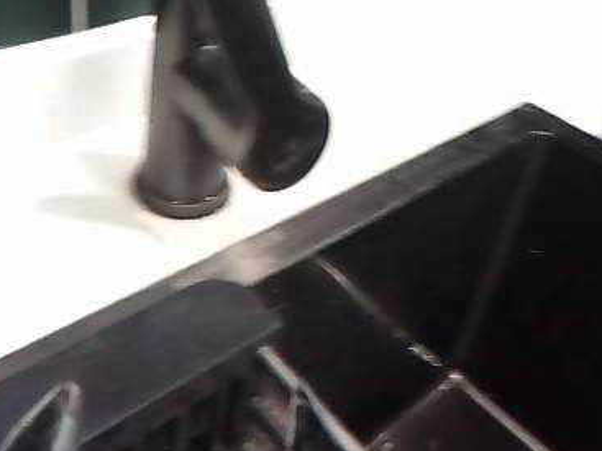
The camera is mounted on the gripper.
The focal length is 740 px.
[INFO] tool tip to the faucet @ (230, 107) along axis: 18.2 cm
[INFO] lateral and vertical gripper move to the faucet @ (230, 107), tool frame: left: 0.2 cm, then down: 5.3 cm
